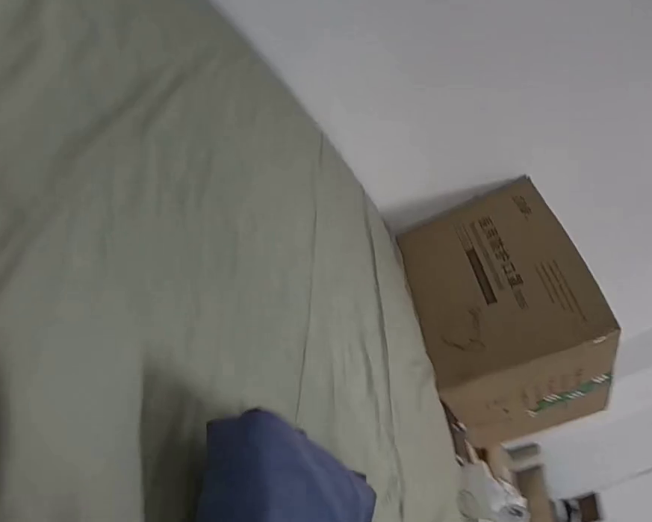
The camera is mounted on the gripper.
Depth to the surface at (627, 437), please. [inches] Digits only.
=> 100.3
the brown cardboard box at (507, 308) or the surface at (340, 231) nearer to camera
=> surface at (340, 231)
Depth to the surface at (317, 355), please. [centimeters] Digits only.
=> 43.4
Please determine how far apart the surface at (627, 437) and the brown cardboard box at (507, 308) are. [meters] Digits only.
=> 2.612
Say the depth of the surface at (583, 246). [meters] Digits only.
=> 1.534
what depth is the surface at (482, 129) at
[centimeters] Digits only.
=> 118.4
